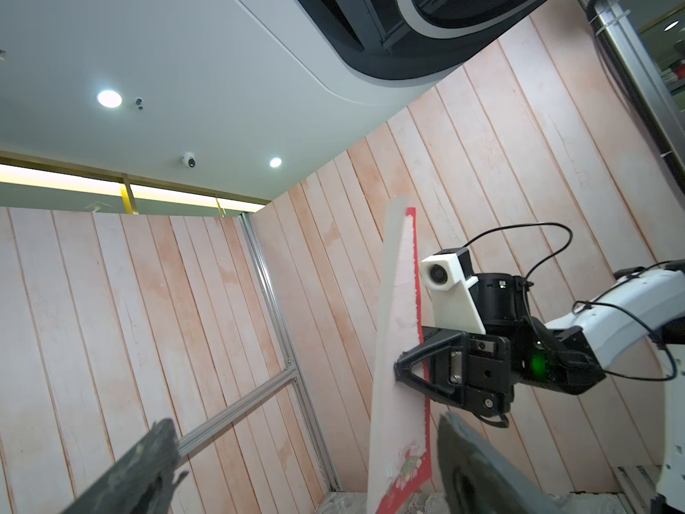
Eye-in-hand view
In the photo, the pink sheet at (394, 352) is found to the right of the gripper.
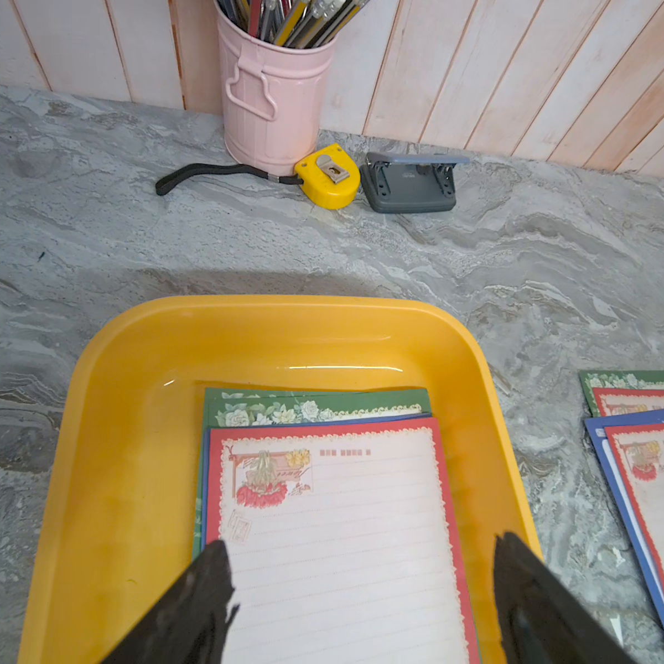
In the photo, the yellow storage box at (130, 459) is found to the left of the gripper.
